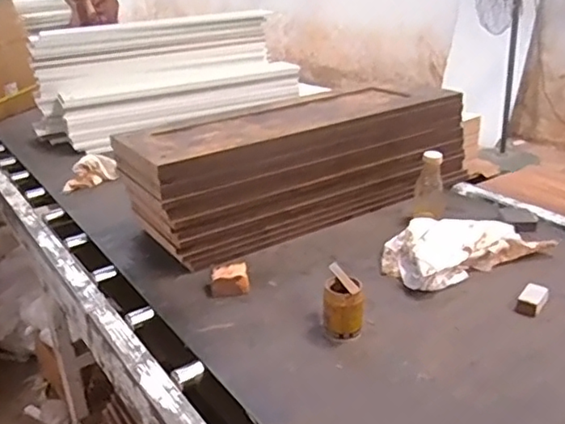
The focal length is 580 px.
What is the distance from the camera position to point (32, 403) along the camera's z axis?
209.6cm

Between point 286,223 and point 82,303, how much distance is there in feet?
1.603

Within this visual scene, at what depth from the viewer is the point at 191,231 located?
1188 mm

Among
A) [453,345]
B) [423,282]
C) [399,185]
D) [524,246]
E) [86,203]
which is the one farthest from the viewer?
[86,203]

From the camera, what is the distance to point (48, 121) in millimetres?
2146

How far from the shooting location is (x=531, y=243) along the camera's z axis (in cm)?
122.2

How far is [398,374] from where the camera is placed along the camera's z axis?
2.934 ft

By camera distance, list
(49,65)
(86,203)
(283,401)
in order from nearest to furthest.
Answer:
1. (283,401)
2. (86,203)
3. (49,65)

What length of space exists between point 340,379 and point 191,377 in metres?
0.241

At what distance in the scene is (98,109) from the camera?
206.1 cm

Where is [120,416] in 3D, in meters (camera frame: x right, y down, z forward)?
(-0.321, 0.403, 1.127)

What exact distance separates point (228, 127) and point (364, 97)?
419 millimetres

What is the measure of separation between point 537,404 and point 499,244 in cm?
41.4

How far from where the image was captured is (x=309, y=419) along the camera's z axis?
2.674 feet

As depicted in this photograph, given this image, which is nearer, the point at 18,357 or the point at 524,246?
the point at 524,246

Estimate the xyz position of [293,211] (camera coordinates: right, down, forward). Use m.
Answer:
(0.026, -0.001, 1.353)

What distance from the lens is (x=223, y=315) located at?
1.068 meters

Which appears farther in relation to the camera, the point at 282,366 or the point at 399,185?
the point at 399,185

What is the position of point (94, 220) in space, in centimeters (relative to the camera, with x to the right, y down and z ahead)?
(-55.7, 2.5, 168.3)

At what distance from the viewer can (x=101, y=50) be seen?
86.47 inches

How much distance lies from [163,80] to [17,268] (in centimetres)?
98.1

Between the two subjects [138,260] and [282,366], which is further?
[138,260]

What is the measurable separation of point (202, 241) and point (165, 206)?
117 millimetres
